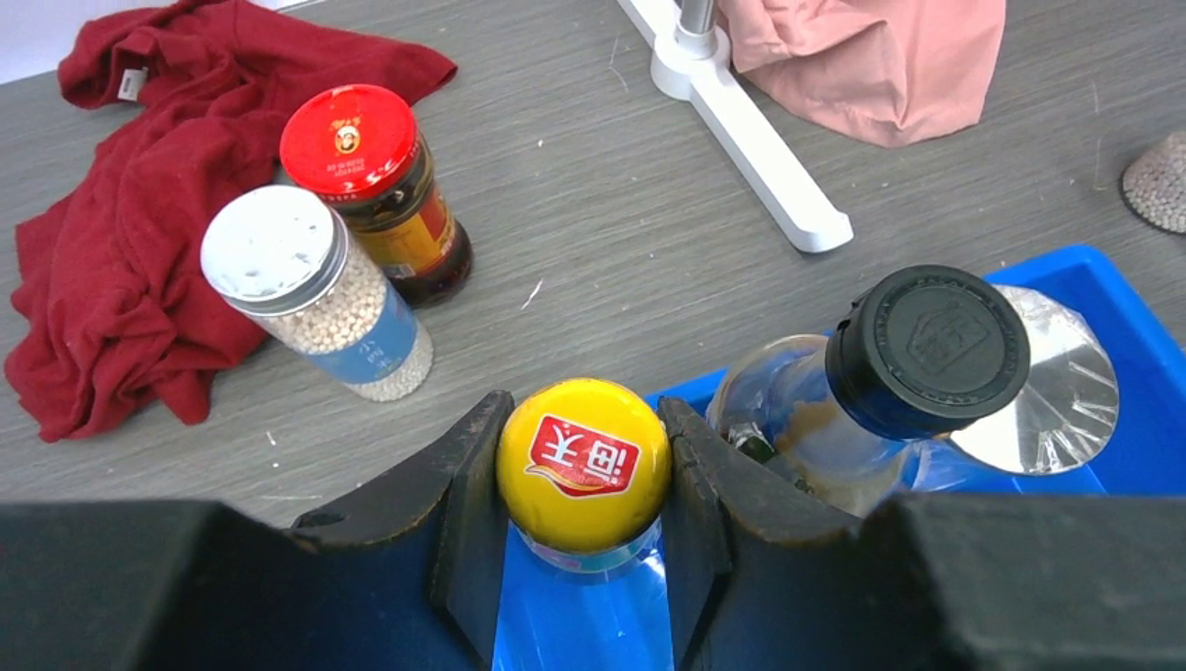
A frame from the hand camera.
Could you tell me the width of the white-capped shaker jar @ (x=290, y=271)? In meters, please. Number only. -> 0.056
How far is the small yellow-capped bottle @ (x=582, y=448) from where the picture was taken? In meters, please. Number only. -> 0.113
